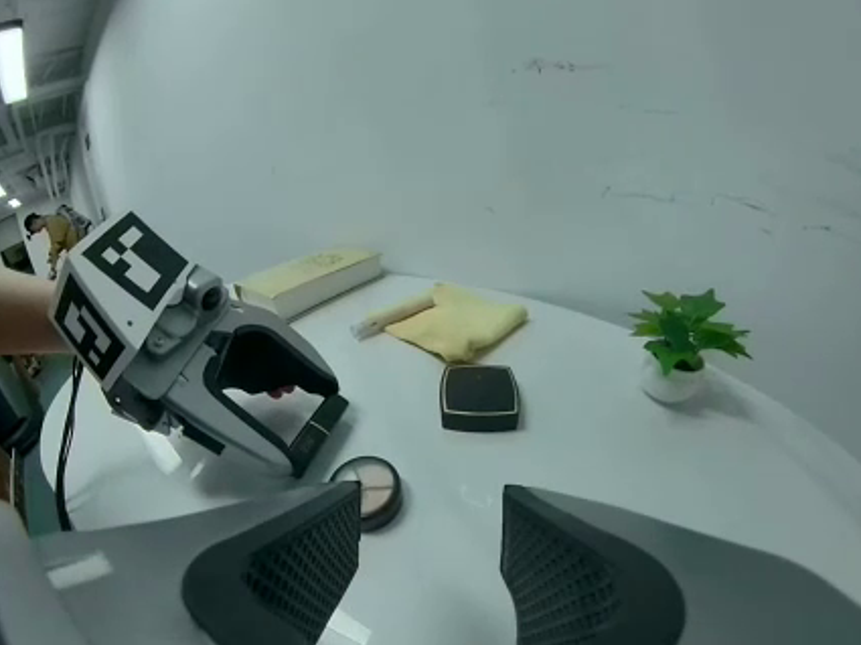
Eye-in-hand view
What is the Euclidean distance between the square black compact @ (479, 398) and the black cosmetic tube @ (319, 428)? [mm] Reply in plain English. approx 131 mm
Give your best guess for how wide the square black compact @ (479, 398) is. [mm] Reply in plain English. It's about 67 mm across.
